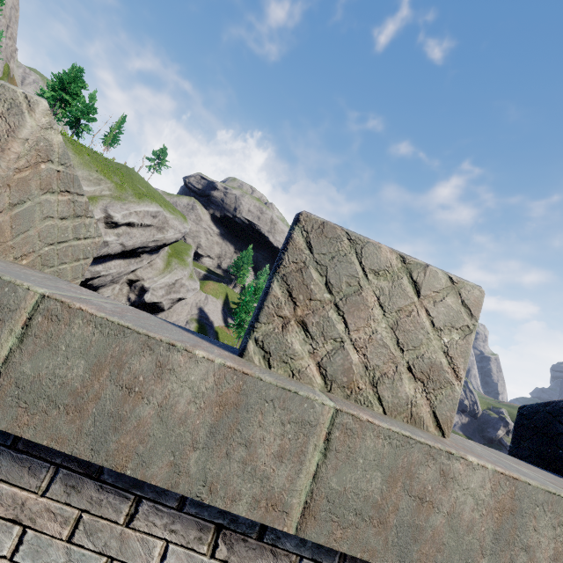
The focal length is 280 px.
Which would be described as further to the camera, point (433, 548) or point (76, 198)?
point (76, 198)

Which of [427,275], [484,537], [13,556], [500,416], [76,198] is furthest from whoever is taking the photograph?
[500,416]

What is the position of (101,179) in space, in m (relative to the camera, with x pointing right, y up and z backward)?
(-20.93, 11.82, -32.75)

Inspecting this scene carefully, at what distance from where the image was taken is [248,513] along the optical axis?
1146mm

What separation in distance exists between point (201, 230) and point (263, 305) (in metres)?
75.9

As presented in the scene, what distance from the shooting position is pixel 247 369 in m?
1.32

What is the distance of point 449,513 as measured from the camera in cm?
124

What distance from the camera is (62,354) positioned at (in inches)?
45.3

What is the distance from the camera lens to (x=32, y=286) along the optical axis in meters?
1.19

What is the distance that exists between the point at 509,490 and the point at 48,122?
10.5 feet

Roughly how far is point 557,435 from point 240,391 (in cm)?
318

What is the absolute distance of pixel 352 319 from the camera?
1.70 m

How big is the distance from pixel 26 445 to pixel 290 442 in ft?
3.65

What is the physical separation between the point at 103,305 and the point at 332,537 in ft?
4.98

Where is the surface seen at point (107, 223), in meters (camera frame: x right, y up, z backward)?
(-19.33, 6.51, -31.31)

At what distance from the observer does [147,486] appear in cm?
121

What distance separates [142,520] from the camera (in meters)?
1.19

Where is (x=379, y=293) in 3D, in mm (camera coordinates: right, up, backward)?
(607, -74, -1743)

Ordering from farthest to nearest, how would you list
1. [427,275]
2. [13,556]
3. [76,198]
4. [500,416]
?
[500,416] > [76,198] > [427,275] > [13,556]

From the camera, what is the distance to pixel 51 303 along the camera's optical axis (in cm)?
118

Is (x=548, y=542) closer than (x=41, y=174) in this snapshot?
Yes

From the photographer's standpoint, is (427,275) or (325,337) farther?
(427,275)

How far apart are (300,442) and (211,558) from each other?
0.61 m
